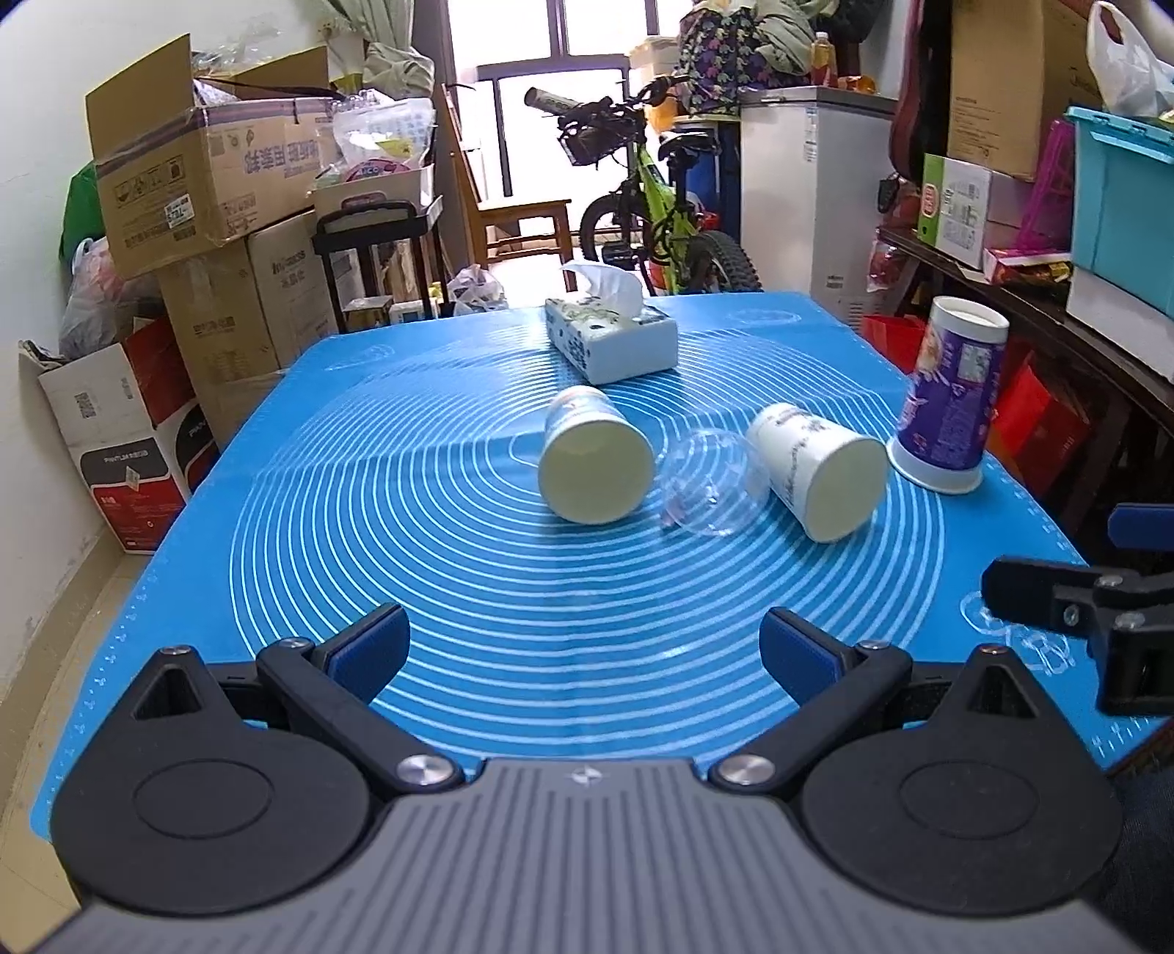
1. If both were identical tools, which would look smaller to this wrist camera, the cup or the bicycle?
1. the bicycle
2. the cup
1
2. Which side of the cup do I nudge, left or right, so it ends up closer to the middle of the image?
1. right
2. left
1
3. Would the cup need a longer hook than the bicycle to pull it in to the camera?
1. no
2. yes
1
